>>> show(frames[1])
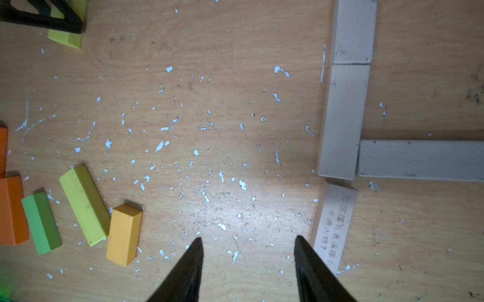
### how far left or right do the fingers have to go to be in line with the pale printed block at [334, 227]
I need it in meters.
right: 0.078

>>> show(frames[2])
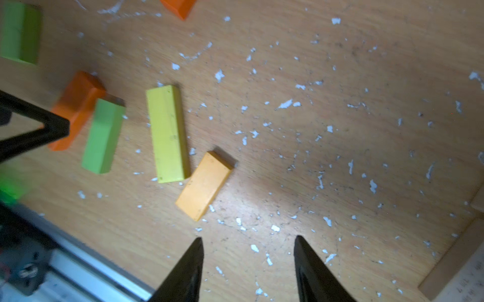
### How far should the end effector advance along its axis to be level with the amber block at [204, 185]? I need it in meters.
0.068

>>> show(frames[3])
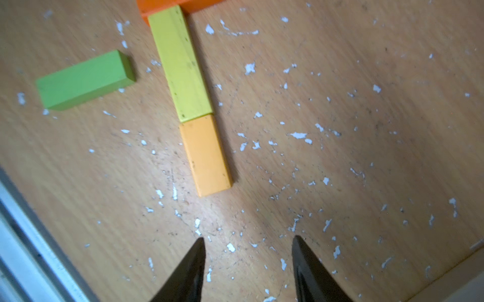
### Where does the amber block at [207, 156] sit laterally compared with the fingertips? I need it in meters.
left: 0.031

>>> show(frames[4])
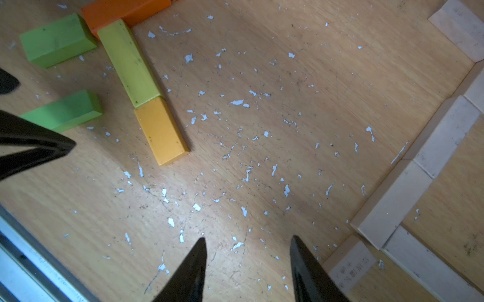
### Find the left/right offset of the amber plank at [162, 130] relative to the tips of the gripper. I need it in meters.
left: 0.082

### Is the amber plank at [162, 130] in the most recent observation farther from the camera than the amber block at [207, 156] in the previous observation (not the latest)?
Yes.

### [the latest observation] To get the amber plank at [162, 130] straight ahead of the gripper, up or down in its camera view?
up

